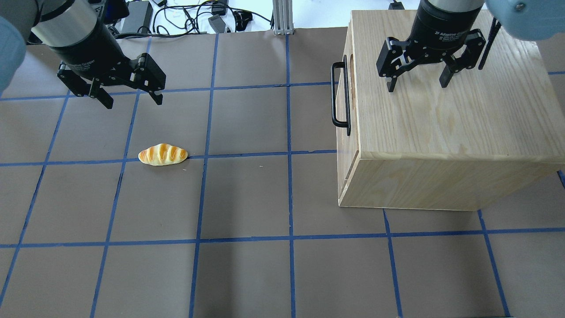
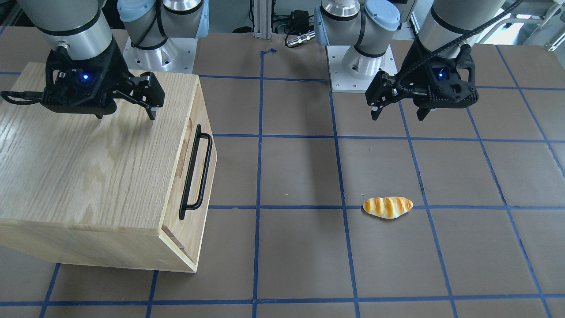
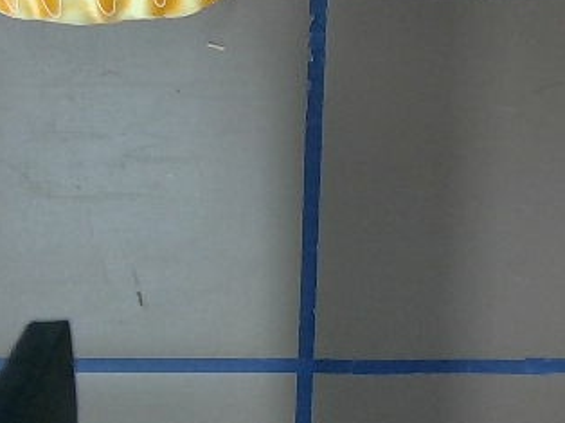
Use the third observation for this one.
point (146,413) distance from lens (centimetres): 54.6
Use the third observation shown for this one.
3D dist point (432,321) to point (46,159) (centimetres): 25.4
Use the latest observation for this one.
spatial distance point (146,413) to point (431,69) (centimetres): 27.8
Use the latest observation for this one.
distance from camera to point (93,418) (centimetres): 54.6
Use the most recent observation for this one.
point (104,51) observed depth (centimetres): 46.8
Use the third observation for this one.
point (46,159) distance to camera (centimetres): 48.8
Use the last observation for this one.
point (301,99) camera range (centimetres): 48.1
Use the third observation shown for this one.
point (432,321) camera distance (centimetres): 53.1
